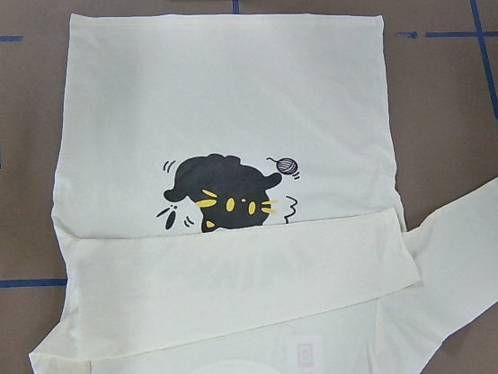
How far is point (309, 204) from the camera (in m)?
0.877
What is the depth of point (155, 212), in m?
0.860
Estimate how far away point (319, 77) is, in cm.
97.1
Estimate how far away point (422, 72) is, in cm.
98.8
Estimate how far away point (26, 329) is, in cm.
78.9
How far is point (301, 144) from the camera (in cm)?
91.9
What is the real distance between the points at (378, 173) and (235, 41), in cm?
31.4
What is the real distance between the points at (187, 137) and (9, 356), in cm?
37.8
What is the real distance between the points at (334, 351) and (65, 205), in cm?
41.8
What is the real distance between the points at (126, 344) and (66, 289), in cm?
11.1
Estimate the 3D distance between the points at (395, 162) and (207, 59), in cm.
33.6
